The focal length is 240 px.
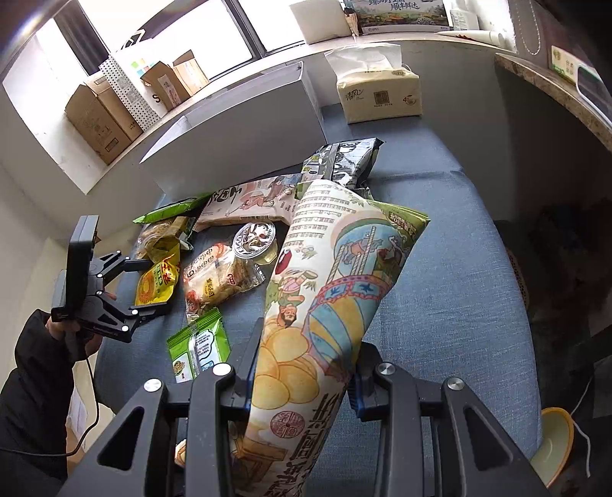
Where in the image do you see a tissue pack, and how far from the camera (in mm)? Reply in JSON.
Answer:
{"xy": [379, 96], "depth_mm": 283}

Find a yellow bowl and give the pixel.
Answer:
(555, 444)

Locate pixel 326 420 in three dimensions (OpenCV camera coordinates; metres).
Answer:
(0.009, 0.054, 0.069)

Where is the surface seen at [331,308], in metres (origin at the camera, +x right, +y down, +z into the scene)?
(0.010, 0.015, 0.077)

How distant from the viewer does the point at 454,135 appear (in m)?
0.415

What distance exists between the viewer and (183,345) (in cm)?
20.5

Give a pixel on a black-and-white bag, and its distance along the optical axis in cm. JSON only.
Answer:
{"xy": [340, 157], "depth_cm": 22.6}

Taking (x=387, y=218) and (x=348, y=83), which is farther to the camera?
(x=348, y=83)

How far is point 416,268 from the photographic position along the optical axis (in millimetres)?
178

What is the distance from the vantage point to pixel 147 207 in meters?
0.697

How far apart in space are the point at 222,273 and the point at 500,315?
255 mm

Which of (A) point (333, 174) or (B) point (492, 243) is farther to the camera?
(A) point (333, 174)

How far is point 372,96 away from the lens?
0.286 m

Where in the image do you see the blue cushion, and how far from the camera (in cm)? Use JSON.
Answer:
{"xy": [459, 249], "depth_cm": 17.1}

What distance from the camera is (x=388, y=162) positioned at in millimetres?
258

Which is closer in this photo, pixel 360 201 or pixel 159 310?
pixel 360 201

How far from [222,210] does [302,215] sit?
0.690 ft

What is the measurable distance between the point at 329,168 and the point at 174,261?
0.225m

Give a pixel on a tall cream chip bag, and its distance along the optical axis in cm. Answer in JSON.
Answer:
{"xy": [329, 275], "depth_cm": 8.2}

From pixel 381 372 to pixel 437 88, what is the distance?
55.2cm

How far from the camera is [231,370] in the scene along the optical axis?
0.245 feet

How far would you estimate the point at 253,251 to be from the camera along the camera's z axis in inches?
8.41
